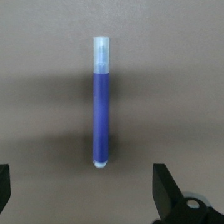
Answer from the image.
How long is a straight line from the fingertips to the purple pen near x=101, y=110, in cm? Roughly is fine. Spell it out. Eight centimetres.
